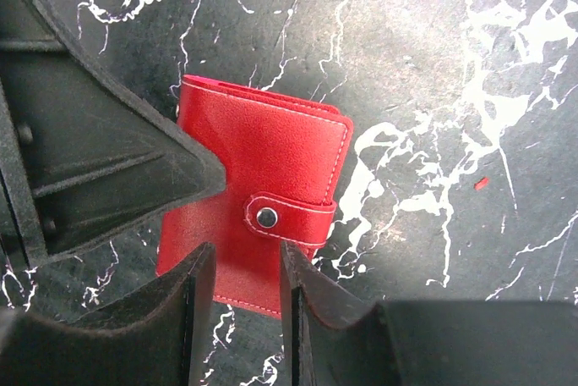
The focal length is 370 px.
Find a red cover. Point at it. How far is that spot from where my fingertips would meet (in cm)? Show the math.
Where the fingertips would meet: at (244, 250), depth ≈ 14.9 cm
Red cover: at (277, 135), depth ≈ 15.8 cm
Ahead = object depth − fingertip depth = 15.8 − 14.9 = 0.9 cm
Right of the fingertips ≈ 1.4 cm
Down from the fingertips ≈ -4.8 cm
Total distance = √(ahead² + right² + down²) = √(0.9² + 1.4² + (-4.8)²) = 5.1 cm
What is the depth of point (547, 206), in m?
0.17
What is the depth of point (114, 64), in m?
0.17
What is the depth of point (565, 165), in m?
0.16
